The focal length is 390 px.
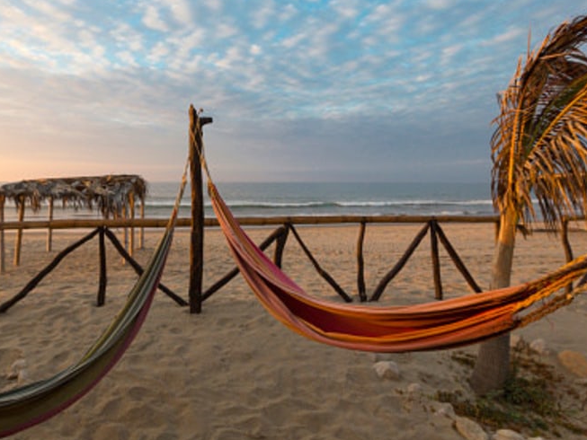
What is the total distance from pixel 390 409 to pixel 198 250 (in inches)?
78.1

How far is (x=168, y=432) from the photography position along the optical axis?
6.56ft

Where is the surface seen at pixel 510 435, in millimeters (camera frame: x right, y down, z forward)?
(1115, 1121, 2154)

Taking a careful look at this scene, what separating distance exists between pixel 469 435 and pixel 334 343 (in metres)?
0.98

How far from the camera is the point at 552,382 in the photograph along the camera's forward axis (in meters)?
2.82

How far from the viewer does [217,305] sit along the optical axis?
148 inches

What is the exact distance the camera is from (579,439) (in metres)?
2.28

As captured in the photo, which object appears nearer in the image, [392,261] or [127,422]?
[127,422]

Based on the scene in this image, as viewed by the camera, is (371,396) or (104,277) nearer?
(371,396)

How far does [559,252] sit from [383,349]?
779 centimetres

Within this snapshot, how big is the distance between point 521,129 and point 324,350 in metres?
1.91

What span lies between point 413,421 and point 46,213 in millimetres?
21253

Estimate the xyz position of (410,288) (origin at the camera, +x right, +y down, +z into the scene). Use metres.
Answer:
(1.38, 0.83, 4.84)

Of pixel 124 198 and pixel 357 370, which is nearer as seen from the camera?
pixel 357 370

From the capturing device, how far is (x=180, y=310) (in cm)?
355

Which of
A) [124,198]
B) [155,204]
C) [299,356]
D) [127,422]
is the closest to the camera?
[127,422]

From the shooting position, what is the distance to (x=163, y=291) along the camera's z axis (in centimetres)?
387

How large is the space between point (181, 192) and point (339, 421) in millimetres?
1892

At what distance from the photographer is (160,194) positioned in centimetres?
3344

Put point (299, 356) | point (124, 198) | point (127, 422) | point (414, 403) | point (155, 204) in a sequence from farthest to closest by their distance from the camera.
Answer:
point (155, 204), point (124, 198), point (299, 356), point (414, 403), point (127, 422)

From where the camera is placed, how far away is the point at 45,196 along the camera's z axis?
5.97m

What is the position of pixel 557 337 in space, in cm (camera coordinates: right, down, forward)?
(215, 97, 345)

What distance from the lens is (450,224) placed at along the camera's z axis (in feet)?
46.7
